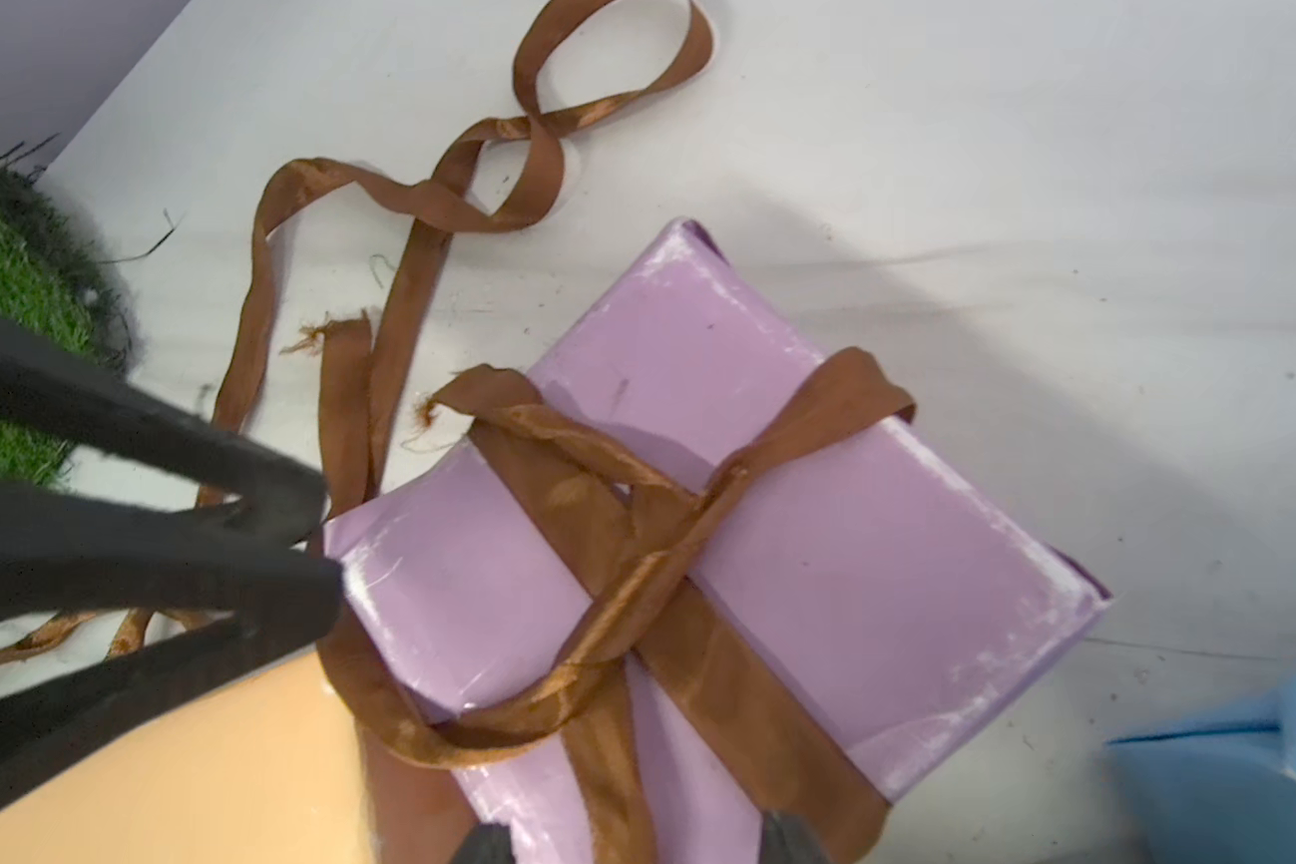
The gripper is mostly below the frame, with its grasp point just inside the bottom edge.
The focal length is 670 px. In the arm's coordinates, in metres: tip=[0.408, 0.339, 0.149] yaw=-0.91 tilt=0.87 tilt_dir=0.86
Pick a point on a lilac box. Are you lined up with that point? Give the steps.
Lilac box: at (908, 609)
Where the gripper would land, going straight down: (686, 826)
Error right in the picture ~ 0.050 m
Error up in the picture ~ 0.041 m
Picture right, in the arm's axes = (cos(yaw), sin(yaw)) = (cos(-0.91), sin(-0.91)) = (0.614, -0.790)
Picture up, in the arm's axes = (-sin(yaw), cos(yaw)) = (0.790, 0.614)
Move = error right * picture right + error up * picture up = 0.050 * (0.614, -0.790) + 0.041 * (0.790, 0.614) = (0.063, -0.014) m
Target = tip + move = (0.408, 0.339) + (0.063, -0.014) = (0.471, 0.325) m
Length of the move = sqrt(0.063**2 + (-0.014)**2) = 0.065 m
Lined up (within 0.02 m)? 0.065 >= 0.02, so no
